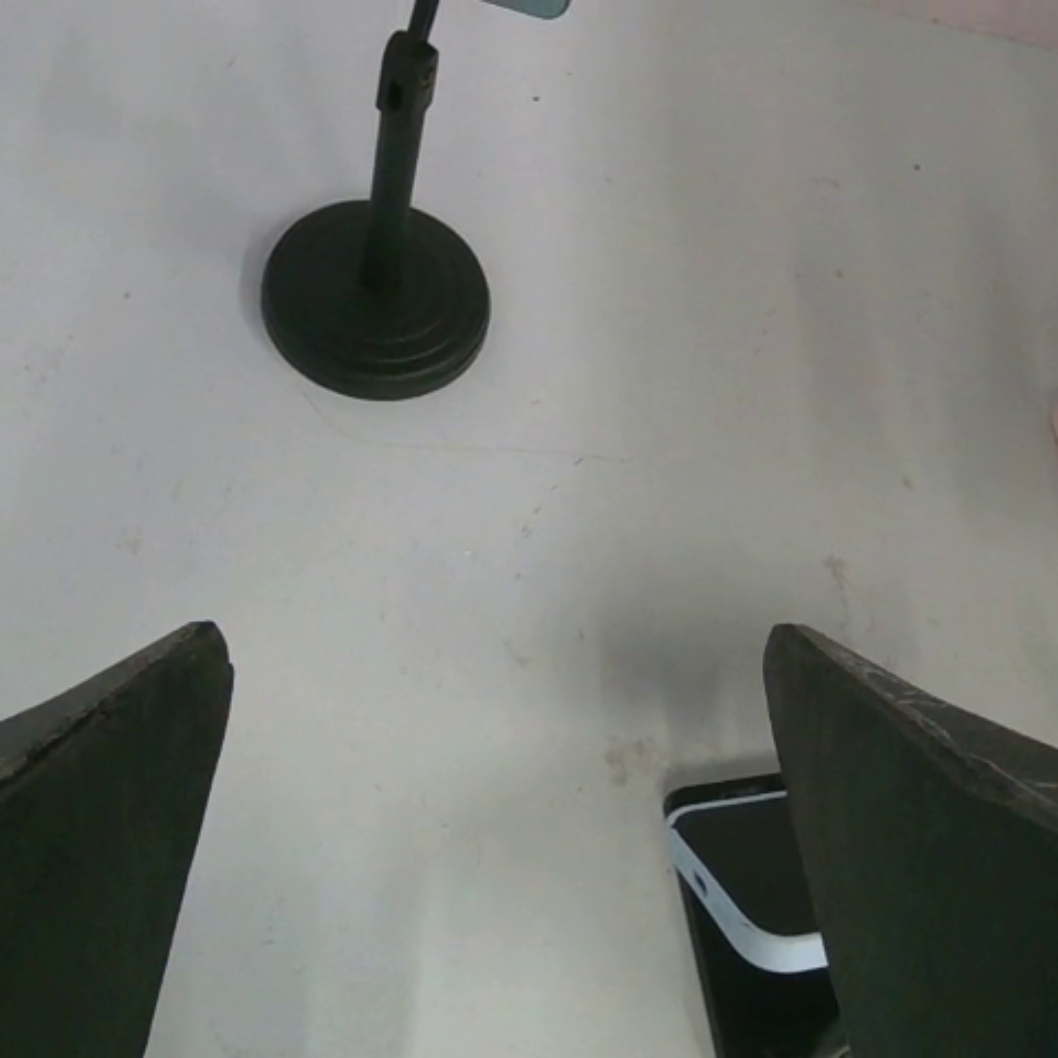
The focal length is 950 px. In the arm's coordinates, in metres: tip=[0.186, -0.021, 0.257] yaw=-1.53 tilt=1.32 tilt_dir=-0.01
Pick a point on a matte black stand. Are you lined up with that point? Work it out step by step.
Matte black stand: at (375, 287)
Going straight down, the gripper lands at: (380, 838)
Gap right in the image ≈ -0.017 m
Gap up in the image ≈ 0.251 m
Image right, in the arm's axes = (cos(yaw), sin(yaw)) = (cos(-1.53), sin(-1.53)) = (0.041, -0.999)
Image up, in the arm's axes = (-sin(yaw), cos(yaw)) = (0.999, 0.041)
Move = gap right * image right + gap up * image up = -0.017 * (0.041, -0.999) + 0.251 * (0.999, 0.041) = (0.250, 0.027) m
Target = tip + move = (0.186, -0.021) + (0.250, 0.027) = (0.436, 0.006) m
Length of the move = sqrt(0.250^2 + 0.027^2) = 0.251 m
Lined up (within 0.02 m)? 0.251 >= 0.02, so no
